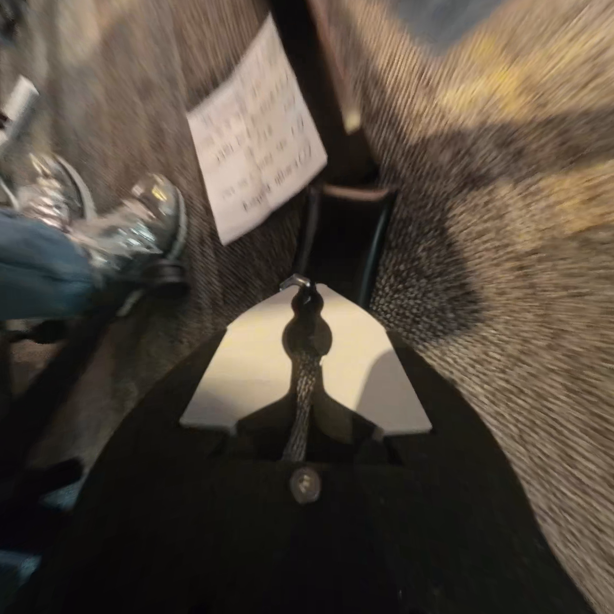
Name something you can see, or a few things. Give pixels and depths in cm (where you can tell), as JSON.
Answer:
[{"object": "paper sheet", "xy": [256, 139], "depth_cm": 41.6}, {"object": "small silver nut", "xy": [294, 282]}]

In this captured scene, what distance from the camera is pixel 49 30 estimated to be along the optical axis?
31.84 inches

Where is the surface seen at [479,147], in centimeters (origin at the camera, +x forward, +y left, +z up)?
(29.0, -19.4, 17.9)

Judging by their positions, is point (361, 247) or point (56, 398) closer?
point (361, 247)

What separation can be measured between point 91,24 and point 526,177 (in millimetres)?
1114

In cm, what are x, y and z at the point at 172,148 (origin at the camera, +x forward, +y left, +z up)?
(50.4, 26.3, 31.1)

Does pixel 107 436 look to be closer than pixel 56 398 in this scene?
No

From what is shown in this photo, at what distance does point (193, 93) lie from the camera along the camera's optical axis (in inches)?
19.48

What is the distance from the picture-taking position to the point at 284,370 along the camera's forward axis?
3.09 inches

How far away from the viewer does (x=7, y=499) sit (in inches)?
12.63

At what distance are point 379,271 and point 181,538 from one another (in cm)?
30.8

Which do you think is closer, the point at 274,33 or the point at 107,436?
the point at 274,33

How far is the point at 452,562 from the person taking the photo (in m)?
0.04

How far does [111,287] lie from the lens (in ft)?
1.21

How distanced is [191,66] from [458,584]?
73.7 centimetres

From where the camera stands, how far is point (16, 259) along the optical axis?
0.851 feet

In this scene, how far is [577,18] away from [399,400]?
17.90 inches

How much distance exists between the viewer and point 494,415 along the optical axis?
259mm
